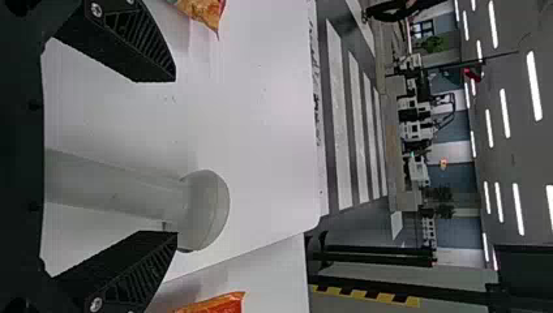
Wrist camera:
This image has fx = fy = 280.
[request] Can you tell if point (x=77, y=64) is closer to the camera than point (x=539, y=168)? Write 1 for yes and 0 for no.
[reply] 1
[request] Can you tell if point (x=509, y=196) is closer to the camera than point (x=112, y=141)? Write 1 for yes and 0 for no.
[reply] 0
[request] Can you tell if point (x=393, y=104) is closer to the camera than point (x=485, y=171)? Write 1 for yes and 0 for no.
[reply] 1
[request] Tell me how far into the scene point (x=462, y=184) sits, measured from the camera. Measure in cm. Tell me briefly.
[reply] Approximately 1294 centimeters.
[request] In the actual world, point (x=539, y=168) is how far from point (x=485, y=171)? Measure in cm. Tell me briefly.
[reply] It's about 577 centimeters.
